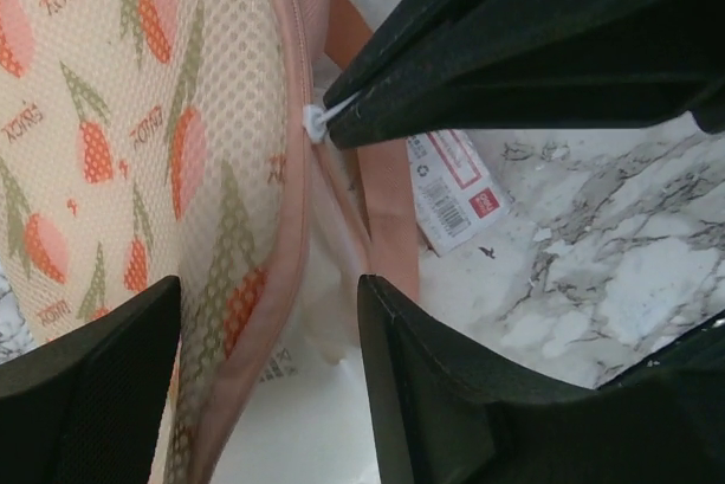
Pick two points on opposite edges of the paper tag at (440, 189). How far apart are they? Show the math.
True span ≈ 3.2 cm
Endpoints: (415, 201), (486, 168)
Span in the image = √((486 - 415)² + (201 - 168)²) = 78 px
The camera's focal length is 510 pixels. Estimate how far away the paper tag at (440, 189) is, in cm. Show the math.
Depth = focal length × true span / span in the image = 510 × 3.2 / 78 = 20.9 cm
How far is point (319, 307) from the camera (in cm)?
17.6
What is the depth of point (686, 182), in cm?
22.7
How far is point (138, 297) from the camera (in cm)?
12.1
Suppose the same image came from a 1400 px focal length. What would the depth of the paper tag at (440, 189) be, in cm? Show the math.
Depth = focal length × true span / span in the image = 1400 × 3.2 / 78 = 57.4 cm
